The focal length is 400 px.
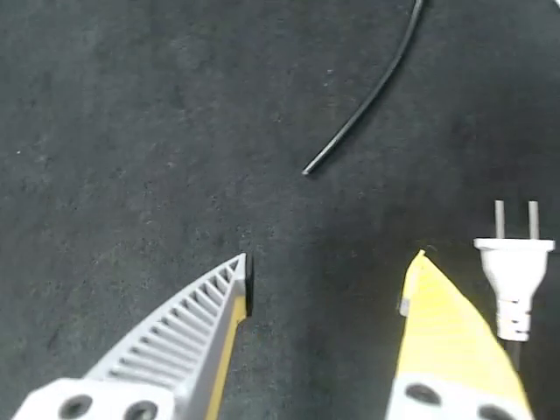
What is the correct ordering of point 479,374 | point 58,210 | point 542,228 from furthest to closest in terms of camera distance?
point 58,210 → point 542,228 → point 479,374

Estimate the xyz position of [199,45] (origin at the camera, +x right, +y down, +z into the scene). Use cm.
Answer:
(-3.3, -7.3, 18.4)

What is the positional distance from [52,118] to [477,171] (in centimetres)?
18.9

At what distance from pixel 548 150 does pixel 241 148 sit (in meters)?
0.126

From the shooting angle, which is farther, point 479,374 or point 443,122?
point 443,122

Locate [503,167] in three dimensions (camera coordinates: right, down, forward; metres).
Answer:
(0.095, -0.015, 0.163)

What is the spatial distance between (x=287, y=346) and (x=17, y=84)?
6.85 inches

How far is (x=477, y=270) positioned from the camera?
15.9cm

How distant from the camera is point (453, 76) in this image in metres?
0.170

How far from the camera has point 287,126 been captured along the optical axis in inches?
6.86

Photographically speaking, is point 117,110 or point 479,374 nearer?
point 479,374

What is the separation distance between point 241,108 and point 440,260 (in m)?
0.105

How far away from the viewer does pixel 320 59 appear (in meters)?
0.177

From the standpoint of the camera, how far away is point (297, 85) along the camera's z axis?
6.94 inches

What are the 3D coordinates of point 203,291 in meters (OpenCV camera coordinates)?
(-0.019, 0.024, 0.110)

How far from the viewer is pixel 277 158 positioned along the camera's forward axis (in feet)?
0.566

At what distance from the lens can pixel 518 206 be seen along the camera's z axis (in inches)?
6.32

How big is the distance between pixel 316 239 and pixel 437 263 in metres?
0.049

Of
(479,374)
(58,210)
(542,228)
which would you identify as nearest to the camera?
(479,374)

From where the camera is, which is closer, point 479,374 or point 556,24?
point 479,374

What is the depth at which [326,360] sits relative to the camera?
159 millimetres

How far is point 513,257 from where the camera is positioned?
0.486 ft

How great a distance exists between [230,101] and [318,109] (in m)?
0.040
